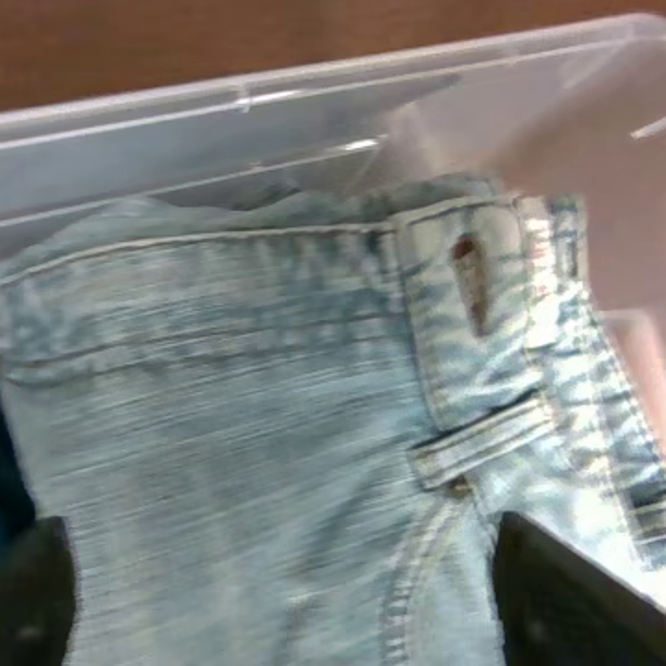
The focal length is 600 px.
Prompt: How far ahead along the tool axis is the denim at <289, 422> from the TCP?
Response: Roughly 0.074 metres.

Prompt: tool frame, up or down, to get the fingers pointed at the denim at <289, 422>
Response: Down.

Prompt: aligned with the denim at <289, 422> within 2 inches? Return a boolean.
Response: True

